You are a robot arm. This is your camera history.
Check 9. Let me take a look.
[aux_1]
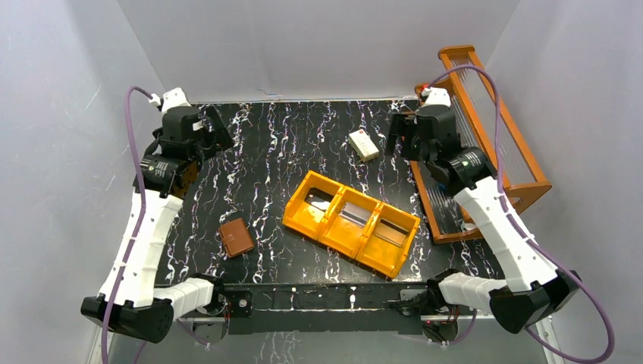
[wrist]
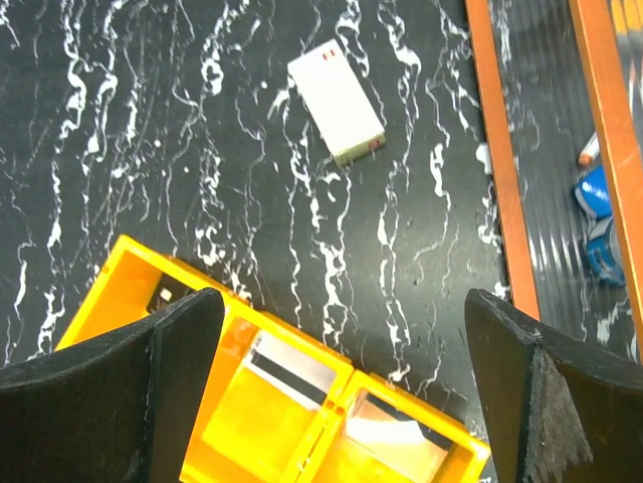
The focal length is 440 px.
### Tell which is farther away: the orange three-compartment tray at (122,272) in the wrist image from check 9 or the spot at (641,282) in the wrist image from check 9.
The orange three-compartment tray at (122,272) in the wrist image from check 9

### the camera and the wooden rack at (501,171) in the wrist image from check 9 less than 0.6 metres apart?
Yep

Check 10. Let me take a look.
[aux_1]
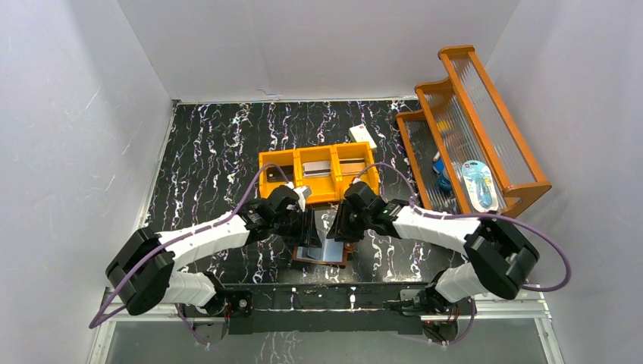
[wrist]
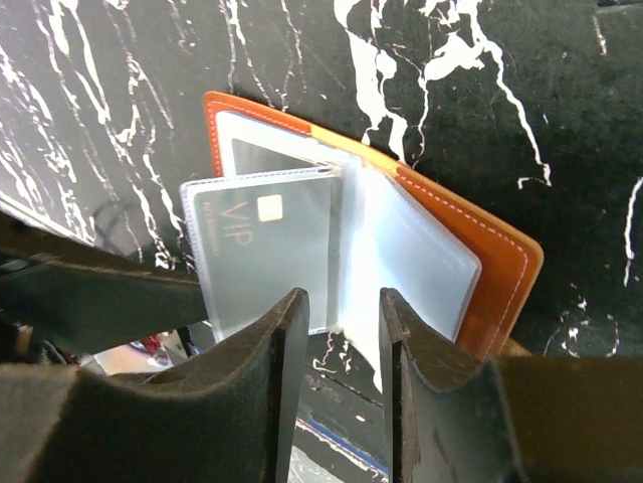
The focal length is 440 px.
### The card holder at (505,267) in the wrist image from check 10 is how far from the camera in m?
0.138 metres

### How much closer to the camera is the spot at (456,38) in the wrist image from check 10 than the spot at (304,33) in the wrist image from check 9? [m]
0.361 metres

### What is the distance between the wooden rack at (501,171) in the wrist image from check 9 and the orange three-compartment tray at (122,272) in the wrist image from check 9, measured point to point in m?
0.362 metres

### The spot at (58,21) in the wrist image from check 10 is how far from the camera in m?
0.265 metres

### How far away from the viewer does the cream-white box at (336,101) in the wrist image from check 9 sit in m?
0.428 metres

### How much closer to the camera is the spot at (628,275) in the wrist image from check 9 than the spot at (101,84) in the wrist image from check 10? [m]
0.039 metres

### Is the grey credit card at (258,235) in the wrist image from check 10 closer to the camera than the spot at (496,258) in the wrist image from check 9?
Yep

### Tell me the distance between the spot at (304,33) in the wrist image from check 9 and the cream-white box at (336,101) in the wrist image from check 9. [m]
0.113 metres

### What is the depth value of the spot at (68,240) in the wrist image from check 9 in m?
0.514 metres

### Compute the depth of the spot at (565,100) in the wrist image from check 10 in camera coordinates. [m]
0.111 metres

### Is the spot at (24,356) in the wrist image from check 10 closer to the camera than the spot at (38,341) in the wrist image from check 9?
Yep

